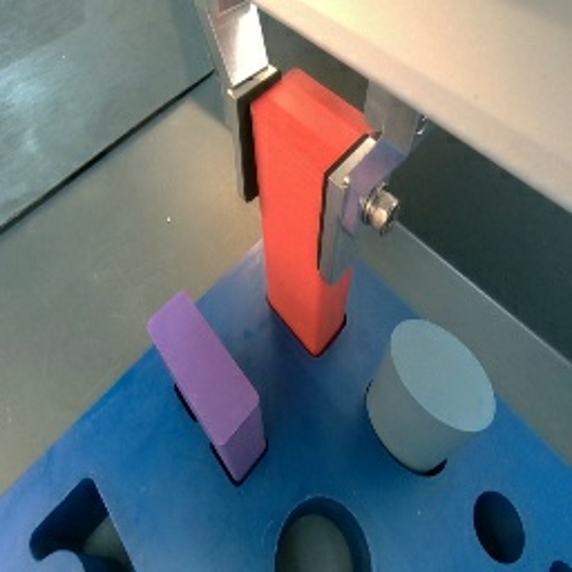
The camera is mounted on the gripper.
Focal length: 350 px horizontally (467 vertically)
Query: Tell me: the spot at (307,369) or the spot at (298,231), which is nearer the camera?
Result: The spot at (298,231).
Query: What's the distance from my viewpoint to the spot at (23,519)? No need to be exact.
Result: 16 centimeters.
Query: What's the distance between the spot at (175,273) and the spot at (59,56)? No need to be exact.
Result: 19 centimeters.
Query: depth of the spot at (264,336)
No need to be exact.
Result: 20 centimeters.
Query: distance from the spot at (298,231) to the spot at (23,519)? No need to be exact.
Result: 16 centimeters.
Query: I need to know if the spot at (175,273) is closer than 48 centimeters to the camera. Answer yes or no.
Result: Yes.
